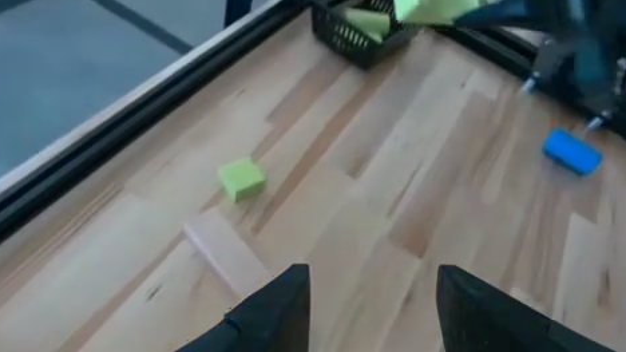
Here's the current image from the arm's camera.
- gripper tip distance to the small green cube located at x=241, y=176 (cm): 30
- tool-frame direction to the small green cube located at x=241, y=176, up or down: down
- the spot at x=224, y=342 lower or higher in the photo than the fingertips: lower
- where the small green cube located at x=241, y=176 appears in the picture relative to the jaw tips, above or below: above
